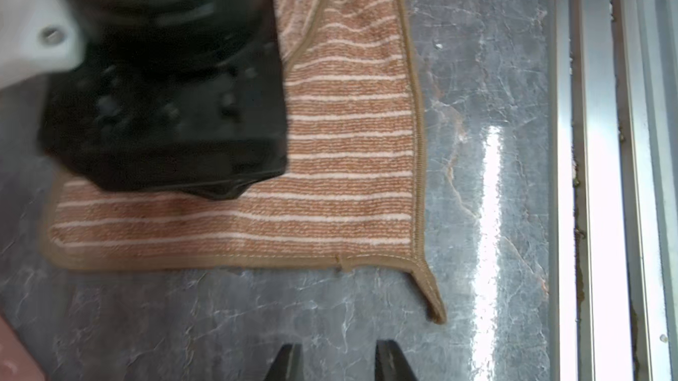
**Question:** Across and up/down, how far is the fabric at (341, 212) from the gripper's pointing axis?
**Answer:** right by 1 millimeter, down by 34 millimeters

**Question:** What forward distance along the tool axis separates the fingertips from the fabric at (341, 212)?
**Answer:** 116 millimeters

